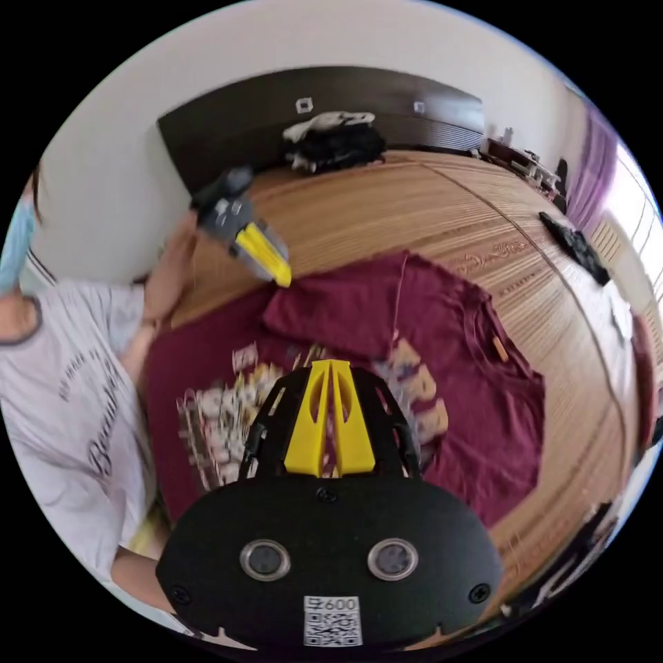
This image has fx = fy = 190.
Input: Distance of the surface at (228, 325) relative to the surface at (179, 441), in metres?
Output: 0.29
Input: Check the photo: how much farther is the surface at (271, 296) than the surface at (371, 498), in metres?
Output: 0.39
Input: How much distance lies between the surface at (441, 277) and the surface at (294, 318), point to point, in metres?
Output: 0.35
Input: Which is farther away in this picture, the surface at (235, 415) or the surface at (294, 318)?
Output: surface at (294, 318)
